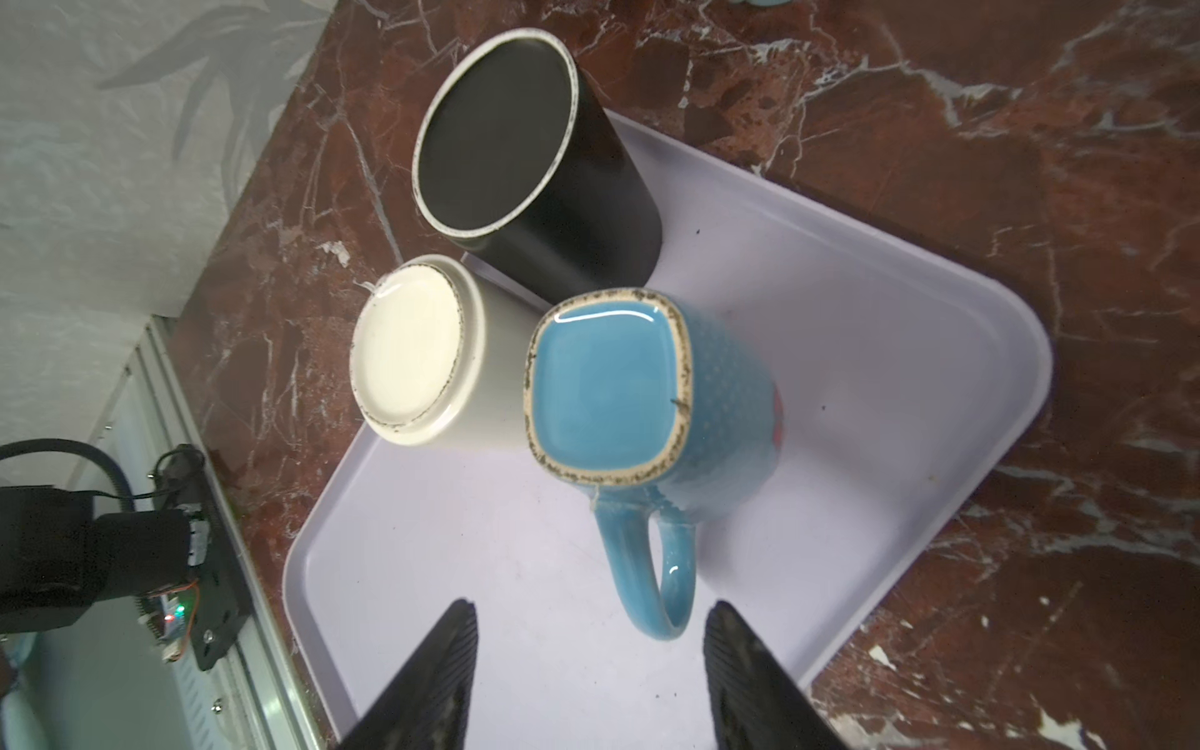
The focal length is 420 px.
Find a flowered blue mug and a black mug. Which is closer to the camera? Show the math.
Flowered blue mug: pixel (652, 397), depth ≈ 10.7 cm
Black mug: pixel (527, 180), depth ≈ 14.9 cm
Comparison: 10.7 < 14.9
Answer: flowered blue mug
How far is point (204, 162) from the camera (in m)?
0.489
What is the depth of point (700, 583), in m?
0.191
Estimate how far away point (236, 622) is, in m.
0.336
